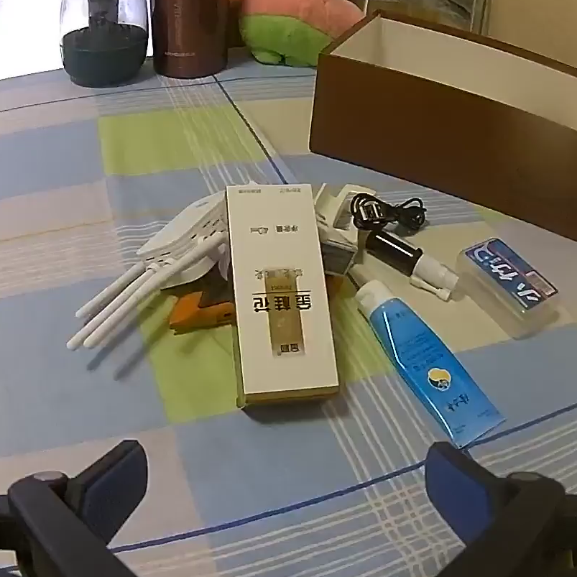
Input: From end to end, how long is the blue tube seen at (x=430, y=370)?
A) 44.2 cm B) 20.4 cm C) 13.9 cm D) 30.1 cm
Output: C
